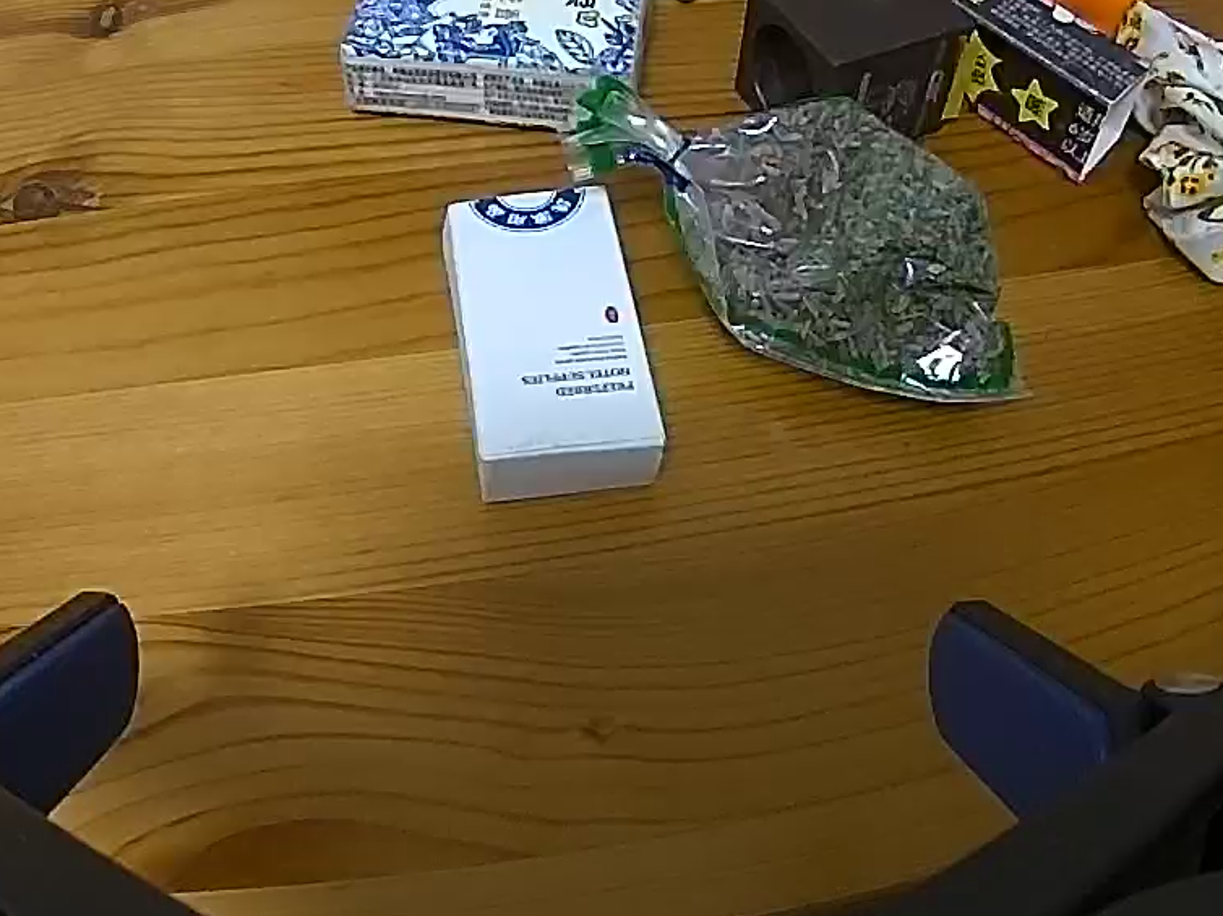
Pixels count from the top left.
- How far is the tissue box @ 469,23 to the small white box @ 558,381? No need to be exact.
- 0.09 m
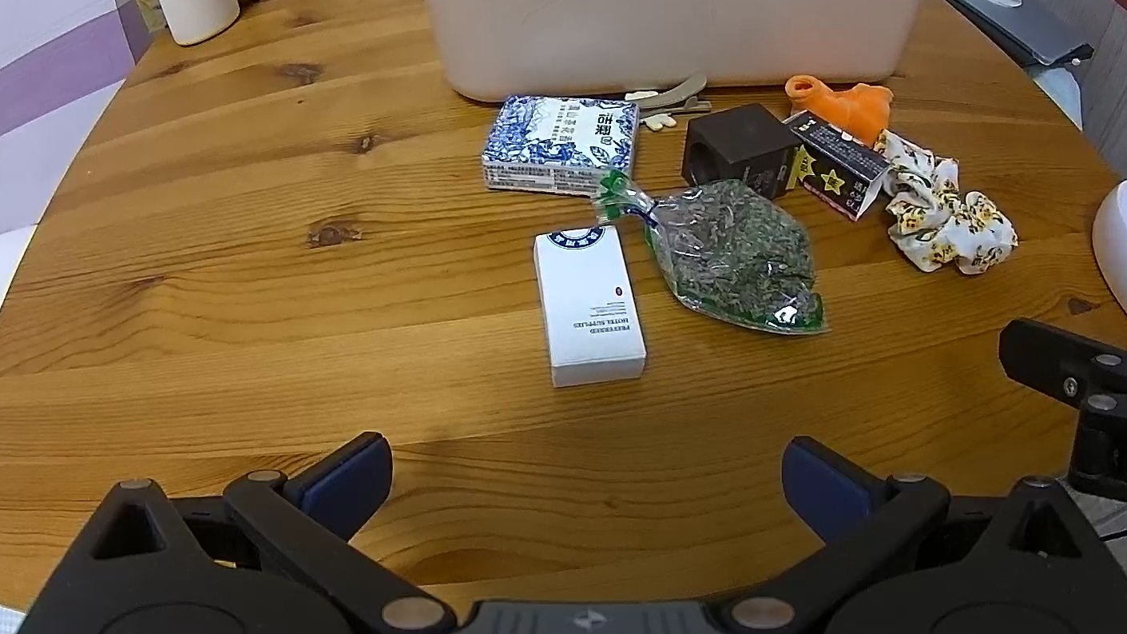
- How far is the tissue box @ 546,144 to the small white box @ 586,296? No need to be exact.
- 0.08 m
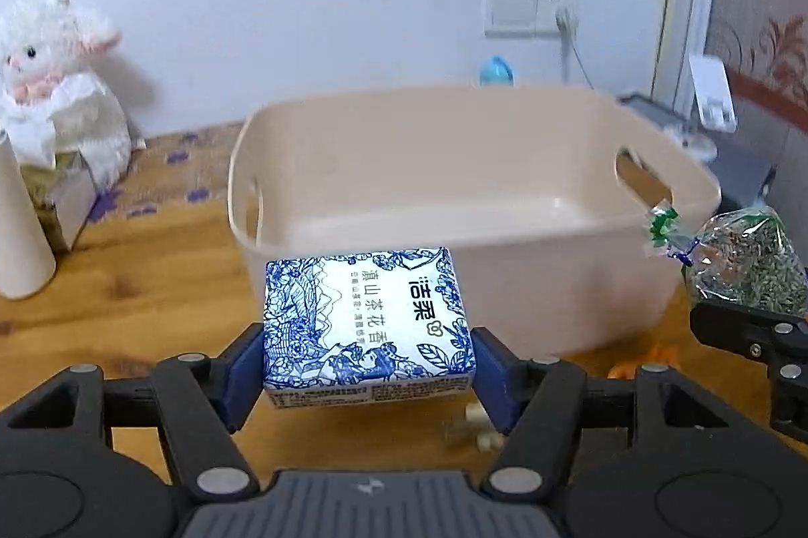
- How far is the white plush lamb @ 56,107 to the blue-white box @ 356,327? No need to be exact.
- 0.45 m
